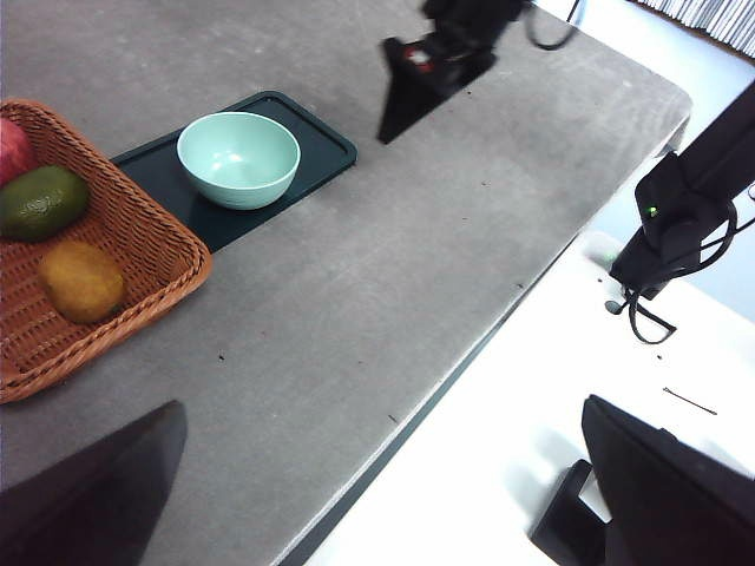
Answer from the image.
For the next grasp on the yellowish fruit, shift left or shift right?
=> My answer: left.
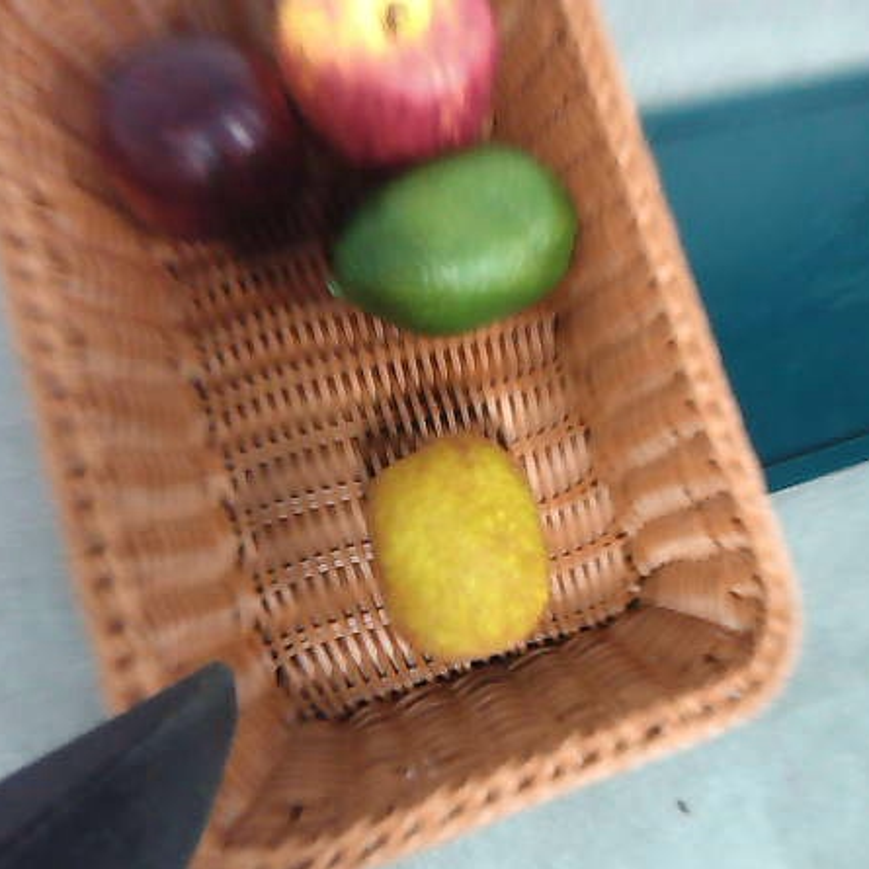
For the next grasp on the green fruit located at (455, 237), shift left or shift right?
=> My answer: left.
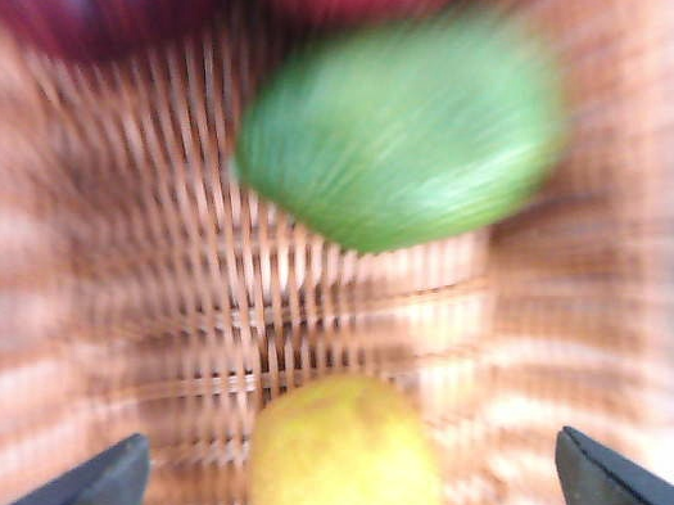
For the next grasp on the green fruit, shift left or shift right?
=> My answer: right.
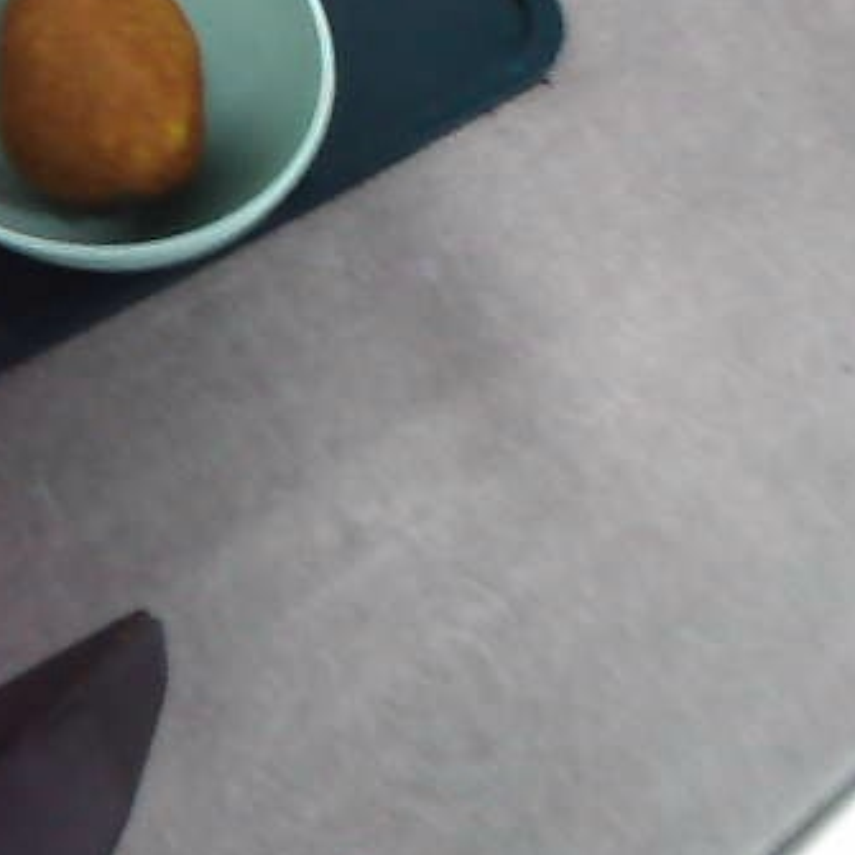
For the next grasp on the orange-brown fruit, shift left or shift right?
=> My answer: left.
